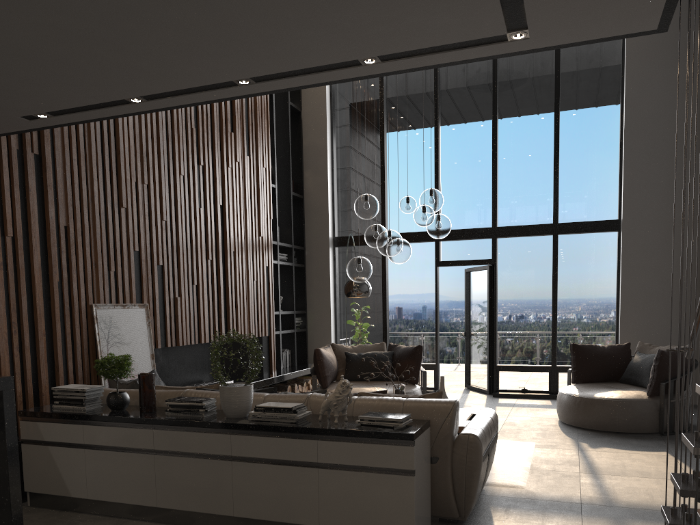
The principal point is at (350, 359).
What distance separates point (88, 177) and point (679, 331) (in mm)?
4710

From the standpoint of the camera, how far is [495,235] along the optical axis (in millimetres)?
8848

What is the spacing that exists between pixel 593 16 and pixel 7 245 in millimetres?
4073

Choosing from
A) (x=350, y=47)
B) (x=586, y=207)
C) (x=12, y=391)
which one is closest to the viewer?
(x=12, y=391)

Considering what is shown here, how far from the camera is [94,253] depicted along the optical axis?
17.2ft

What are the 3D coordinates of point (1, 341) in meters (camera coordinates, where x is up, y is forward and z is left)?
(0.13, 4.37, 2.54)

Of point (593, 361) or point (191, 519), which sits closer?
point (191, 519)

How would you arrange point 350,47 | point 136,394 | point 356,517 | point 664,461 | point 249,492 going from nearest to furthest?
point 350,47 → point 356,517 → point 249,492 → point 136,394 → point 664,461

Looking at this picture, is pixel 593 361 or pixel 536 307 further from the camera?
pixel 536 307

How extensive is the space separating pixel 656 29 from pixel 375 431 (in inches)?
93.7

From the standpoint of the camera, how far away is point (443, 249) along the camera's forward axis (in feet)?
30.3

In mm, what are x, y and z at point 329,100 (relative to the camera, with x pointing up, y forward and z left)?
(4123, 9497, 331)

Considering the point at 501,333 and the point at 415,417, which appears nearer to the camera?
the point at 415,417

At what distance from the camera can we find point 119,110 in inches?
148

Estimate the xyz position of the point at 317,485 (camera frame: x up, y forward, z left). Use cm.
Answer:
(-73, 348, 19)

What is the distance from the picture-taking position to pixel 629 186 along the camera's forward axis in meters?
8.03

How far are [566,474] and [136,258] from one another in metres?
4.35

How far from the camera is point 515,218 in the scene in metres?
8.82

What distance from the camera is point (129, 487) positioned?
396cm

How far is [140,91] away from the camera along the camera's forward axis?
344cm

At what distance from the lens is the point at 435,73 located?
352 inches

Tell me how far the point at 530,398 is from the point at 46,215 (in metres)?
6.63

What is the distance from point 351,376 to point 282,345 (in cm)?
207
